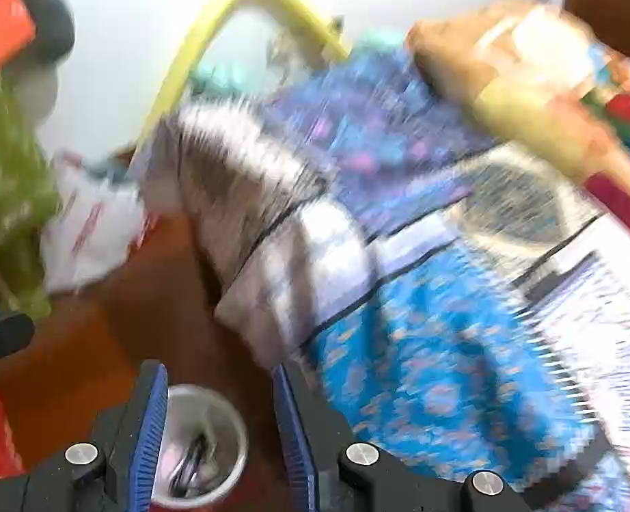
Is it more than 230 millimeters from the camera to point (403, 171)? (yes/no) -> Yes.
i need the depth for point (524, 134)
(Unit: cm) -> 59.9 centimeters.
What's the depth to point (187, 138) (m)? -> 0.512 meters.
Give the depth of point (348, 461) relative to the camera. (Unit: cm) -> 7.6 centimeters.
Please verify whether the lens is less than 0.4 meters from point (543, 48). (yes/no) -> No.
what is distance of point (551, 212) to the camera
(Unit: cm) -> 49.3 centimeters.
